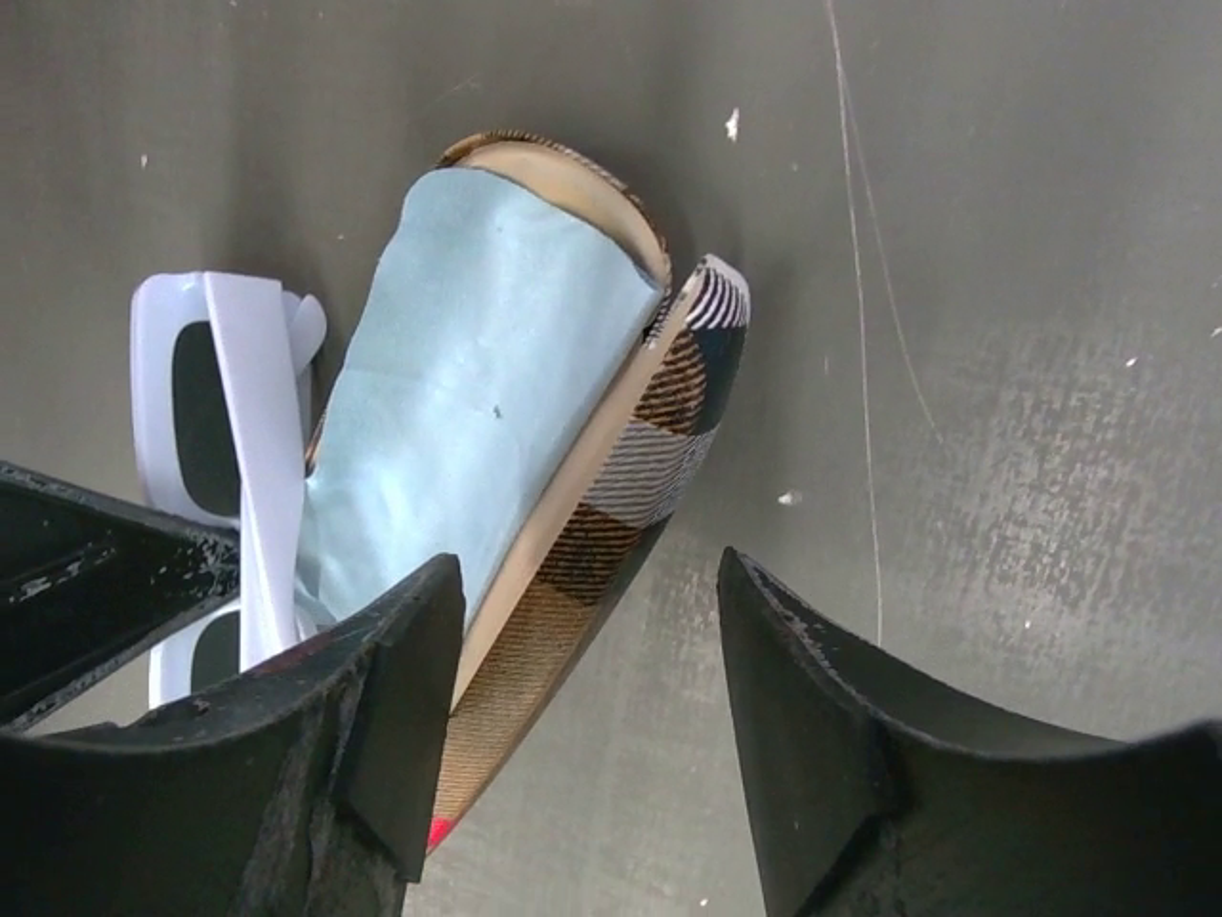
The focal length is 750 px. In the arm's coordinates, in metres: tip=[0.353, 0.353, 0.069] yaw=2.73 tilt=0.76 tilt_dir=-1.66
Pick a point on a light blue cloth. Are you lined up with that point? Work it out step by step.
Light blue cloth: pixel (468, 392)
Going straight down, the gripper lands at: (611, 548)
Gap right in the picture ≈ -0.036 m
Gap up in the picture ≈ 0.032 m
Picture right, in the arm's axes = (cos(yaw), sin(yaw)) = (cos(2.73), sin(2.73)) = (-0.916, 0.400)
Picture up, in the arm's axes = (-sin(yaw), cos(yaw)) = (-0.400, -0.916)
Move = gap right × picture right + gap up × picture up = -0.036 × (-0.916, 0.400) + 0.032 × (-0.400, -0.916) = (0.020, -0.044) m
New position = tip + move = (0.353, 0.353) + (0.020, -0.044) = (0.373, 0.309) m
Distance to move = √(0.020² + (-0.044)²) = 0.048 m
Lined up (within 0.02 m)? 0.048 ≥ 0.02, so no
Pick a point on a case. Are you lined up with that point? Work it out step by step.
Case: pixel (611, 516)
Going straight down, the gripper lands at: (611, 548)
Gap right in the picture ≈ 0.000 m
Gap up in the picture ≈ 0.008 m
Picture right, in the arm's axes = (cos(yaw), sin(yaw)) = (cos(2.73), sin(2.73)) = (-0.916, 0.400)
Picture up, in the arm's axes = (-sin(yaw), cos(yaw)) = (-0.400, -0.916)
Move = gap right × picture right + gap up × picture up = 0.000 × (-0.916, 0.400) + 0.008 × (-0.400, -0.916) = (-0.003, -0.007) m
New position = tip + move = (0.353, 0.353) + (-0.003, -0.007) = (0.350, 0.346) m
Distance to move = √((-0.003)² + (-0.007)²) = 0.008 m
Lined up (within 0.02 m)? 0.008 < 0.02, so yes
